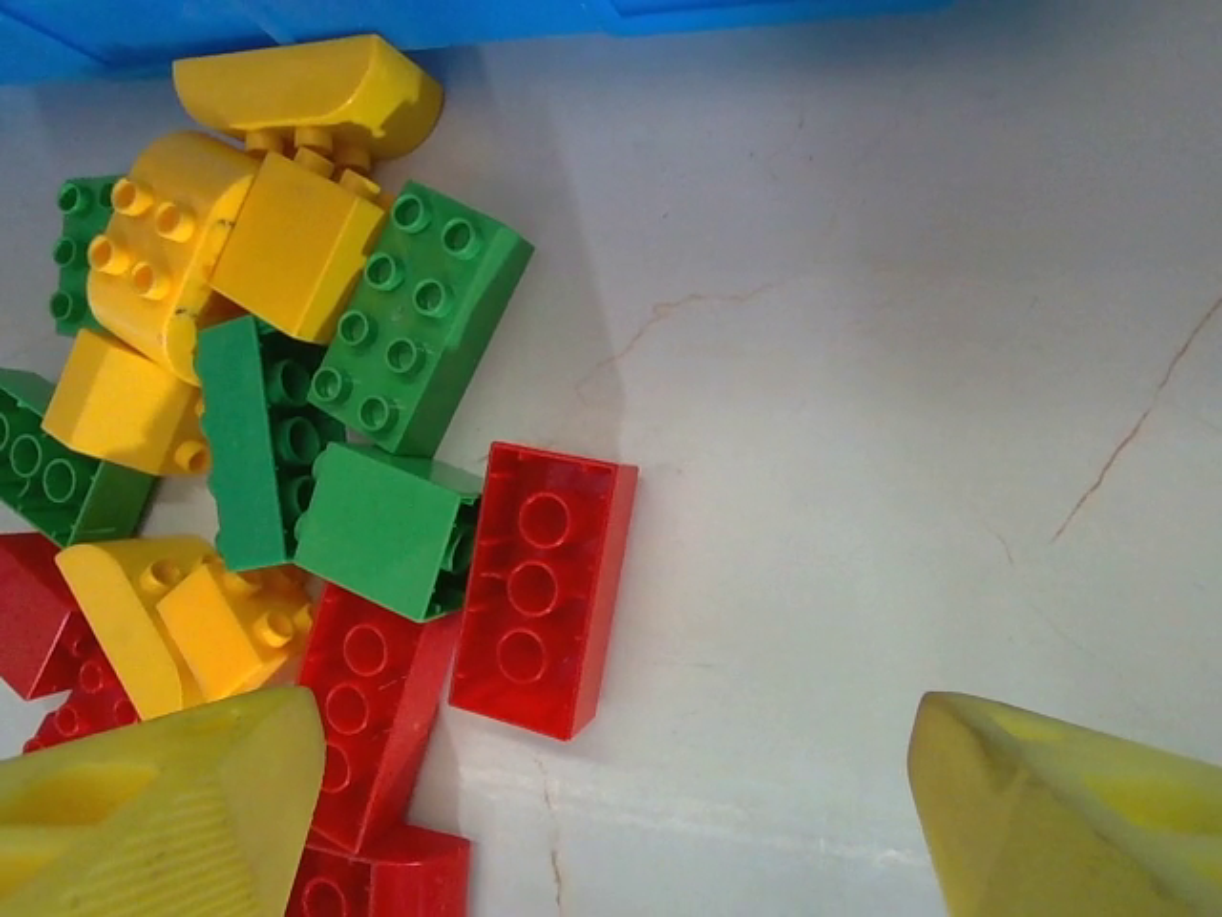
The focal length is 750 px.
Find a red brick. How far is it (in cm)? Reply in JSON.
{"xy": [545, 583], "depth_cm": 17.6}
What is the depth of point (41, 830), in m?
0.060
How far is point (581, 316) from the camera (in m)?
0.194
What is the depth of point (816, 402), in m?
0.176
